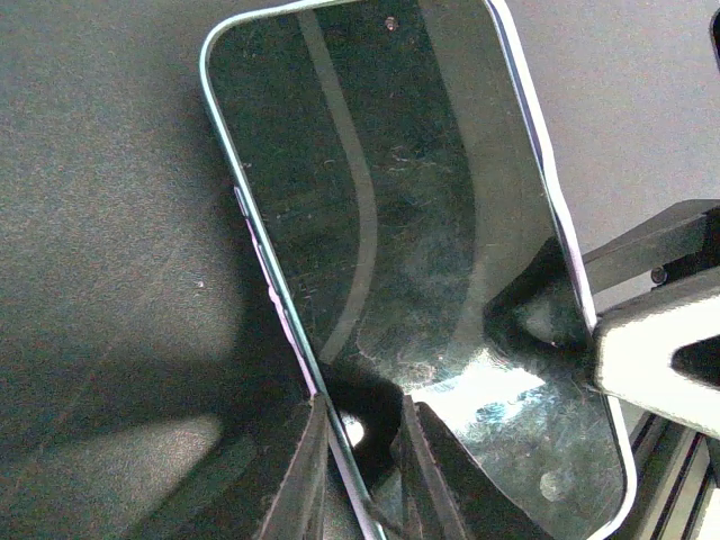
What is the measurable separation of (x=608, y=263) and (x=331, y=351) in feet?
0.29

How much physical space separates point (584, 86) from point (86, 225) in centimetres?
23.9

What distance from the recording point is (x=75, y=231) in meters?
0.08

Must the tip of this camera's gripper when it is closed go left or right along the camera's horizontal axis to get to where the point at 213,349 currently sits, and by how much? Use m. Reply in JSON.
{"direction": "left", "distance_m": 0.032}

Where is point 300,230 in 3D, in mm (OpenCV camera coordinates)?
(-13, -9, 97)

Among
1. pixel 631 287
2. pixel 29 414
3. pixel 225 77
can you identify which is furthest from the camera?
pixel 631 287

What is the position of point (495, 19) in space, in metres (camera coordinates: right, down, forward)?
(0.035, -0.065, 0.113)

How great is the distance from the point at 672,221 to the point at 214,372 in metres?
0.14

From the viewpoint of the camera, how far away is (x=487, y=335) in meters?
0.11

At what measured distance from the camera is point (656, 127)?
0.968 ft

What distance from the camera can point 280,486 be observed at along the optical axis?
0.06 metres

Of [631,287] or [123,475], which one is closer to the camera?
[123,475]

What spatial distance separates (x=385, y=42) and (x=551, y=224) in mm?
62

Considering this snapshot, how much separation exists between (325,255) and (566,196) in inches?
5.87

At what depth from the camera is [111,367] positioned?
0.08 meters

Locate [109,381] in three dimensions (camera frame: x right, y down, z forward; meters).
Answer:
(-0.047, 0.020, 0.082)

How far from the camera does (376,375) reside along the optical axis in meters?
0.10

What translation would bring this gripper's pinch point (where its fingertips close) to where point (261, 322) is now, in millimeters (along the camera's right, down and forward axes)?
(-24, -22, 7)

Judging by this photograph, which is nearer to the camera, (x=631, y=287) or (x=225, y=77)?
(x=225, y=77)

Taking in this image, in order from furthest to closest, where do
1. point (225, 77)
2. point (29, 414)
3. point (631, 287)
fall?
point (631, 287) → point (225, 77) → point (29, 414)

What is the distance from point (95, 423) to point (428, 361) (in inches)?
2.73

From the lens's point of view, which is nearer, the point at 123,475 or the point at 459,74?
the point at 123,475

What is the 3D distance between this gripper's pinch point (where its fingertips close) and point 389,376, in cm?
1.2

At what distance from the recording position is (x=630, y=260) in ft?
0.43

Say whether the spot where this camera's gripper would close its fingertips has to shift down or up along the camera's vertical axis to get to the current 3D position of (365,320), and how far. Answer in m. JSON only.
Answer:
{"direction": "up", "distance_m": 0.023}

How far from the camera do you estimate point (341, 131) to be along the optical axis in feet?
0.33

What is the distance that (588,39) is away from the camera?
0.24 m
